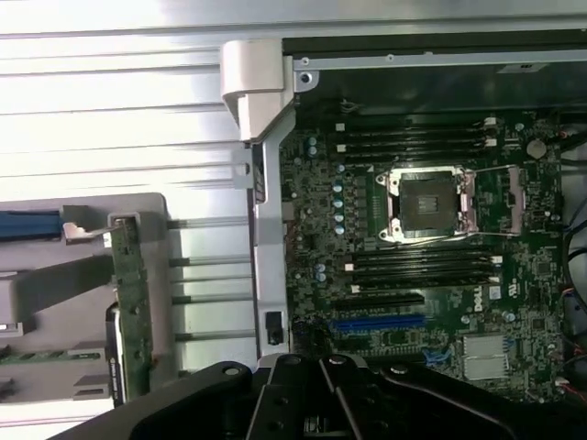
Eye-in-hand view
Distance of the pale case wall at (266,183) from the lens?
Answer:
About 8.8 in
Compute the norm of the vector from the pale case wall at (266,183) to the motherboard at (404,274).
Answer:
About 8.0 in
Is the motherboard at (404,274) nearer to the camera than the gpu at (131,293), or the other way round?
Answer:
The gpu
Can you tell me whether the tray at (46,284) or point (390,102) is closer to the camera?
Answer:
The tray at (46,284)
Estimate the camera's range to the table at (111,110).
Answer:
About 14.6 in
